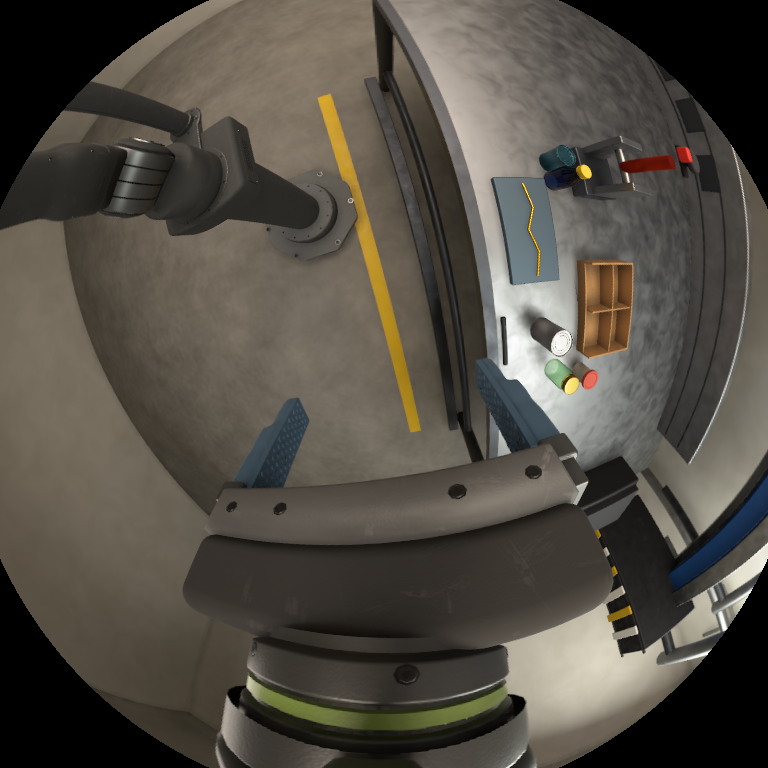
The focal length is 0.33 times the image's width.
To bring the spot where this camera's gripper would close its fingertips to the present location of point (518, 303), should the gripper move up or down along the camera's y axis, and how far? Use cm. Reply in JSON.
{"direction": "up", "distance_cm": 17.3}

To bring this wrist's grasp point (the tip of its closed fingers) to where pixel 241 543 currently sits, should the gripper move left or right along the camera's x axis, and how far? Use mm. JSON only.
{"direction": "left", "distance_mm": 42}

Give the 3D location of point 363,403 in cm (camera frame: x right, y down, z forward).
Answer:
(-12.6, 11.9, 155.2)

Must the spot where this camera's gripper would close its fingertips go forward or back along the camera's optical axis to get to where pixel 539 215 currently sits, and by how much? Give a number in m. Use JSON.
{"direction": "forward", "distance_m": 0.198}

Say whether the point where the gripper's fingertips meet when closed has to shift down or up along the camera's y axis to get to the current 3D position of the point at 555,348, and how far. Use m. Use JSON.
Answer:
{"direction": "up", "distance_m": 0.075}

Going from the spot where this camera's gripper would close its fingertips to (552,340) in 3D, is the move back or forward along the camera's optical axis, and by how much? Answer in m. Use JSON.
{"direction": "forward", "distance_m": 0.250}

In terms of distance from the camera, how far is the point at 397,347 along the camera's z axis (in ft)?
4.470

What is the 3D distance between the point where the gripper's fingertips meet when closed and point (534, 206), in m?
0.490

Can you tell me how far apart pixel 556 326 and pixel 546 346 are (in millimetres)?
46

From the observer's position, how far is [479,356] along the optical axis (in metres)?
1.378

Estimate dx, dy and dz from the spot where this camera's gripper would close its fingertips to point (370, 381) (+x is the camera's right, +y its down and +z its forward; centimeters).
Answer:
(-8.0, -2.0, 132.1)

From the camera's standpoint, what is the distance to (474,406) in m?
1.546

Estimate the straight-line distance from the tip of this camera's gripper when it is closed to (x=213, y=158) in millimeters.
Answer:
525

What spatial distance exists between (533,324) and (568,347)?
3.74 inches

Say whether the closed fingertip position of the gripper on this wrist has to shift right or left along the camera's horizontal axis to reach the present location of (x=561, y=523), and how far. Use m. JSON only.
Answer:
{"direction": "right", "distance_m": 0.037}

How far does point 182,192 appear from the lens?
0.241m

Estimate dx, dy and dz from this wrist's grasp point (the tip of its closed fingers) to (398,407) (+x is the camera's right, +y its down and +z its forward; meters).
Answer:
(0.088, 0.139, 1.406)

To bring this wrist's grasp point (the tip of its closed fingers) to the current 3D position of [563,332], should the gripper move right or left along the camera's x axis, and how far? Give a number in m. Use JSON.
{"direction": "right", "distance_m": 0.344}

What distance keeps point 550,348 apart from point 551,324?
0.056 meters

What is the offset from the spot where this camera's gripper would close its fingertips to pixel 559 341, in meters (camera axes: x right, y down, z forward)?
(0.338, -0.088, 0.252)
